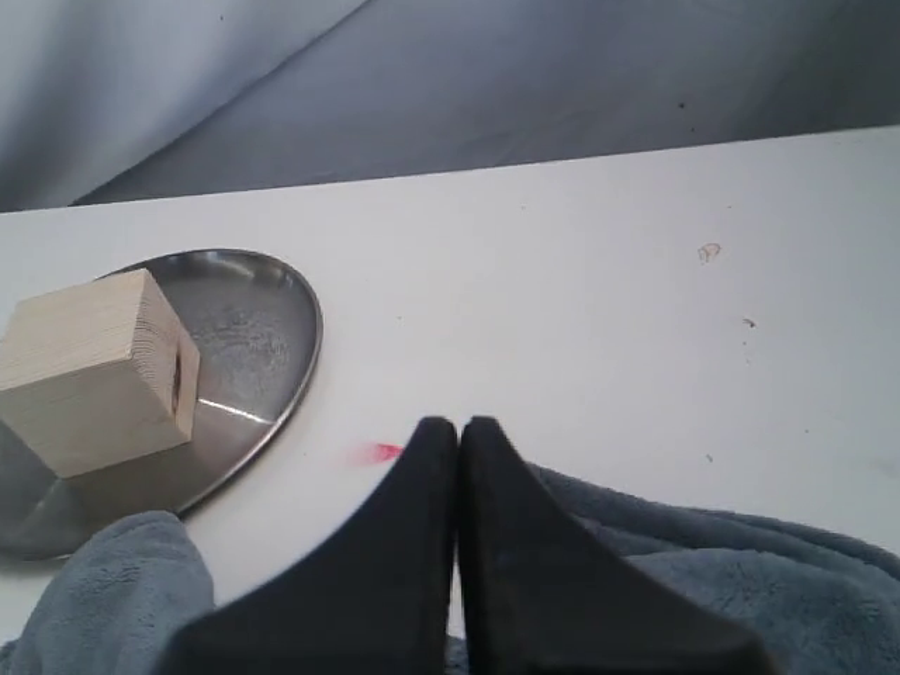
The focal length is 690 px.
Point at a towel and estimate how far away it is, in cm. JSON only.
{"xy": [104, 619], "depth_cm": 29.2}
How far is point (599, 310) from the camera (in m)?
0.446
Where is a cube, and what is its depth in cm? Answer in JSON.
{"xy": [99, 355], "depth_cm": 38.1}
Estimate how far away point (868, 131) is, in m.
0.533
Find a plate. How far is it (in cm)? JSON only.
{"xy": [248, 310], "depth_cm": 51.4}
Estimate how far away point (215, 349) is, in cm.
49.0
